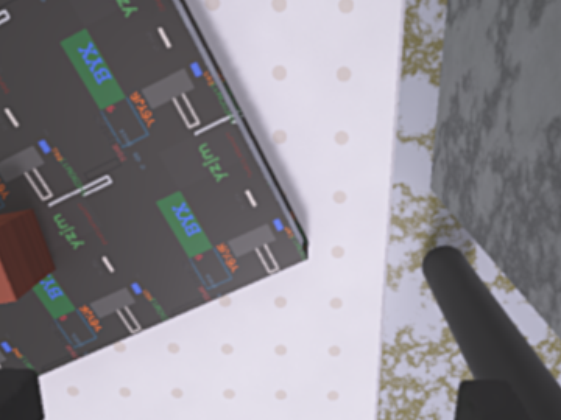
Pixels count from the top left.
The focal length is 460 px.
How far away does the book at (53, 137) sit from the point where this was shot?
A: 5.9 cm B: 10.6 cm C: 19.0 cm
C
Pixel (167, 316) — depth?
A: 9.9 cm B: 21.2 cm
B
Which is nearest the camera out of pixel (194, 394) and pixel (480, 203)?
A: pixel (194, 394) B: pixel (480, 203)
A
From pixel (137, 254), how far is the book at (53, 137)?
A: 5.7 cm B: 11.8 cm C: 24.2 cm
A
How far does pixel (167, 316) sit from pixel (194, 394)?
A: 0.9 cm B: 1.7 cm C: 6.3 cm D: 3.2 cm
C
